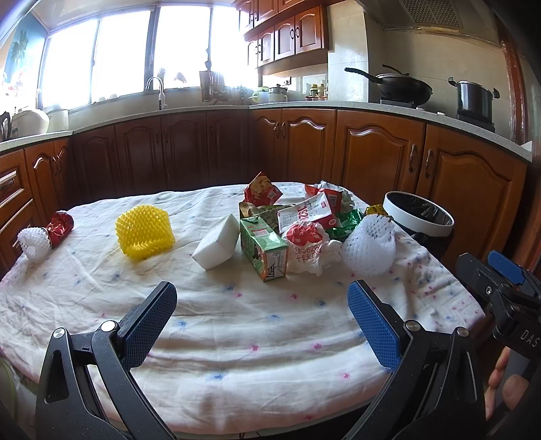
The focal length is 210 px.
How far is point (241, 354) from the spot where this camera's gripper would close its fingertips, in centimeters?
8.5

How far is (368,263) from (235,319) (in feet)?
0.547

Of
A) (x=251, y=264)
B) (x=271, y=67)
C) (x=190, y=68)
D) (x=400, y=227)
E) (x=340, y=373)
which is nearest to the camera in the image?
(x=340, y=373)

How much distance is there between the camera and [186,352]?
5.95 inches

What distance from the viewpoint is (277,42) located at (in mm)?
1314

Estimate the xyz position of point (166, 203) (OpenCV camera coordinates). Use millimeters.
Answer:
(-213, -42, 441)

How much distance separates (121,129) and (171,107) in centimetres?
64.3

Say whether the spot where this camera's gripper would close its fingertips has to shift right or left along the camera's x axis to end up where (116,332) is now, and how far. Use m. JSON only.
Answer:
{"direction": "left", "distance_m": 0.056}

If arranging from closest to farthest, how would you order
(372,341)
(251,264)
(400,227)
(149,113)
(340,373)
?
(372,341) → (340,373) → (251,264) → (400,227) → (149,113)

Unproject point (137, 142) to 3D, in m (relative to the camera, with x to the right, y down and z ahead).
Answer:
(-0.861, -0.556, 1.196)

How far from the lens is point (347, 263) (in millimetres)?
246

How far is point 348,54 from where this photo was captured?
0.894 metres

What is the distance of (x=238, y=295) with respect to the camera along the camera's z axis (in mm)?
221

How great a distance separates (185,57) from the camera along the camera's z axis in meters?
1.521

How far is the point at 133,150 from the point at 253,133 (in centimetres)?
92.0

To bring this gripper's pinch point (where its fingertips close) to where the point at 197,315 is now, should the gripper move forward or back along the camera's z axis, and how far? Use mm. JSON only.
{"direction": "forward", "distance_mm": 61}

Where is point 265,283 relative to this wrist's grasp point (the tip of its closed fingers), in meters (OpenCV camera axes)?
(0.006, 0.037, 0.107)

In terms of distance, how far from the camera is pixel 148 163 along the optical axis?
130.3cm

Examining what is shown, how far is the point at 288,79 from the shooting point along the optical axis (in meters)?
1.737

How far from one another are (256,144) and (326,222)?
4.557ft

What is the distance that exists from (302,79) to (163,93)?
1.270 m

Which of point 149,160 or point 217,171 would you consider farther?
point 217,171

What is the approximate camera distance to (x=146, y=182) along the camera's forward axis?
1.350 meters

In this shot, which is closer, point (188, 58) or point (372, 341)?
point (372, 341)

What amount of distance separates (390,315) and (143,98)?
216.5cm

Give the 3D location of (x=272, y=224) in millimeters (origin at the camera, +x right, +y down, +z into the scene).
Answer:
(20, 4, 347)

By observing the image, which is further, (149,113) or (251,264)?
(149,113)
